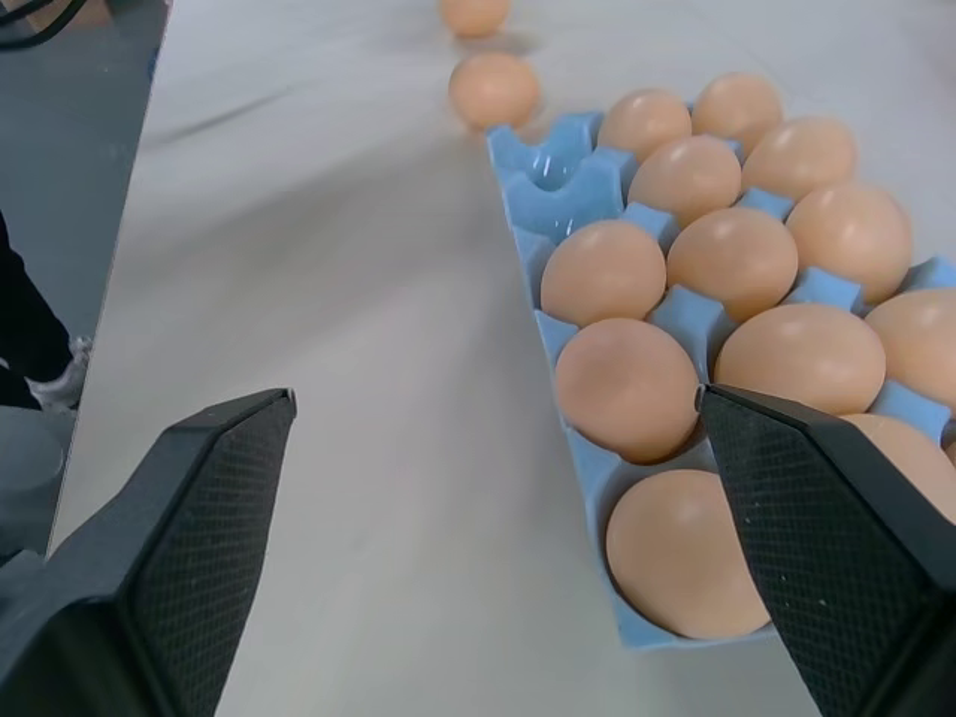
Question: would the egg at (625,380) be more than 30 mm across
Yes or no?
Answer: yes

